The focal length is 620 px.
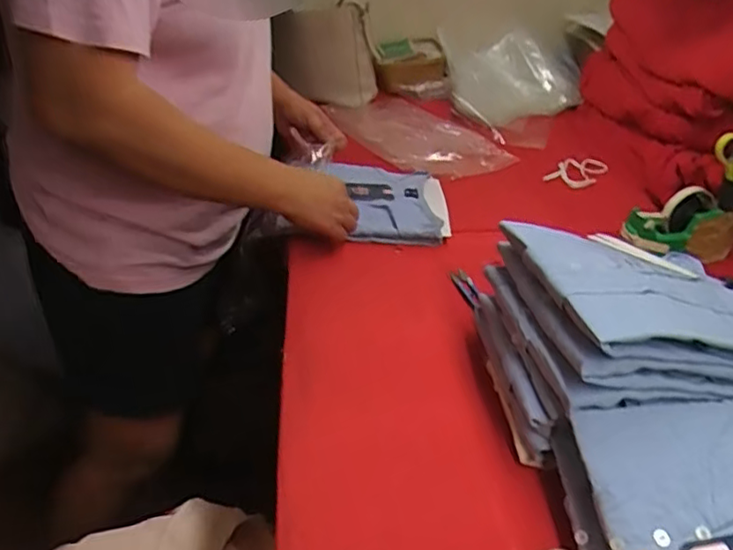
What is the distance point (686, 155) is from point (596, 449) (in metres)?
0.707

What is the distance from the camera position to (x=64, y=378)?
1360mm

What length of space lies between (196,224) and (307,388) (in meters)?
0.323

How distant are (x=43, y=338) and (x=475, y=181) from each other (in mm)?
924

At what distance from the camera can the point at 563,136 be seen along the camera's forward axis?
4.356ft

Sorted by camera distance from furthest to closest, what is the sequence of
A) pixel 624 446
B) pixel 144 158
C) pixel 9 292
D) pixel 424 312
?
pixel 9 292, pixel 424 312, pixel 144 158, pixel 624 446

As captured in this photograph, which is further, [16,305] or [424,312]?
[16,305]

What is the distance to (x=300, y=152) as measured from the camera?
1045 mm

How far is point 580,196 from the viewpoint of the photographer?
3.695 feet

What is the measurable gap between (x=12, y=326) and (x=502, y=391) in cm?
107.8

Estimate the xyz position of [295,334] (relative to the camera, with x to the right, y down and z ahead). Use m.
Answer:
(-0.082, 0.069, 0.726)

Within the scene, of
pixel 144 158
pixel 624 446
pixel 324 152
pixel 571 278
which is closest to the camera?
pixel 624 446

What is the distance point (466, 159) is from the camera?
4.037 feet

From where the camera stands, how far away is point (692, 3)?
1291mm

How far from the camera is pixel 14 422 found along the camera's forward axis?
4.729 ft

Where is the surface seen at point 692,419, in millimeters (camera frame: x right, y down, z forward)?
(276, 123, 515)

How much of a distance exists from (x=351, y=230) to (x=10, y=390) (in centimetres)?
97.0

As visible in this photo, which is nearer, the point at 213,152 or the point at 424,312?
the point at 213,152

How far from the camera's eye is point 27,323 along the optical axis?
126.8 centimetres

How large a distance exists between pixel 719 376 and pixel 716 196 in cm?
46.5

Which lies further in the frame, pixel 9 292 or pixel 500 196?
pixel 9 292

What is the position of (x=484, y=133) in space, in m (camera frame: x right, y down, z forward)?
(0.253, -0.302, 1.315)

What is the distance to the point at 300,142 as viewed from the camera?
1.018 m
